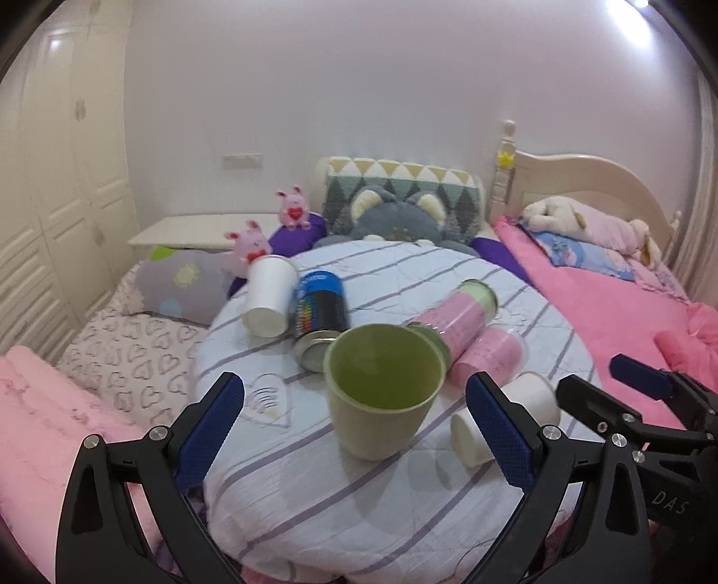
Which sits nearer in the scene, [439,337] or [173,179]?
[439,337]

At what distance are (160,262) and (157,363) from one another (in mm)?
478

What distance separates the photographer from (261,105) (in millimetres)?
1062

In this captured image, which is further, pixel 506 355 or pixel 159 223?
pixel 159 223

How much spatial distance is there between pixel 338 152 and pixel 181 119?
96.2 cm

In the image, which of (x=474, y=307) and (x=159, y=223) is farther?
(x=159, y=223)

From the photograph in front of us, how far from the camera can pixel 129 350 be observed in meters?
0.782

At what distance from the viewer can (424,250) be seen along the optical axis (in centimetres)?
54.5

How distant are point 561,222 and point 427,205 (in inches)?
25.18

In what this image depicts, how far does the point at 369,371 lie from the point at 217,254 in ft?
3.411

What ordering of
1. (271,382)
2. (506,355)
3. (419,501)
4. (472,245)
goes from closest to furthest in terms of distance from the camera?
(419,501) → (506,355) → (271,382) → (472,245)

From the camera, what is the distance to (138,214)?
1473 mm

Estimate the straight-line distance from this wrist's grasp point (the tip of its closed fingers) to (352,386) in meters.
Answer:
0.092

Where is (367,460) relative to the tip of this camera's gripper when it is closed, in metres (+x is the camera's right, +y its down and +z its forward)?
(0.012, 0.103, 0.072)

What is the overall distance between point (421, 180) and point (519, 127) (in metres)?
0.605

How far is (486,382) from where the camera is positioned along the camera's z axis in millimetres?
96

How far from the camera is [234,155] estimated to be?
1.226 meters

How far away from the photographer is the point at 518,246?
3.215 ft

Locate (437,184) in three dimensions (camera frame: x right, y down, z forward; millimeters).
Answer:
(353, -466, 1057)

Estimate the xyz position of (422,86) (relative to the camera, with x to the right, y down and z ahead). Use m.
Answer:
(0.308, -0.928, 0.939)

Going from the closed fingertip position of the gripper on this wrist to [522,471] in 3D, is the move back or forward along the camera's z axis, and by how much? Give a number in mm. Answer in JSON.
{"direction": "back", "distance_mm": 72}

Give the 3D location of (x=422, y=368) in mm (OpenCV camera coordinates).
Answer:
(51, 54, 194)

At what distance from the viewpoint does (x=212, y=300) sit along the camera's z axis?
0.925m

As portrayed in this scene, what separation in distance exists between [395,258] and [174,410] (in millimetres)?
730

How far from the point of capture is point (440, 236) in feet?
3.291

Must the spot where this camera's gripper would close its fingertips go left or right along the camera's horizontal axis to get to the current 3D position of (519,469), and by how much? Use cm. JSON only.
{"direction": "right", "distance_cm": 5.1}

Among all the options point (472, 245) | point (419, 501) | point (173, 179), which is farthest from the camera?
point (173, 179)
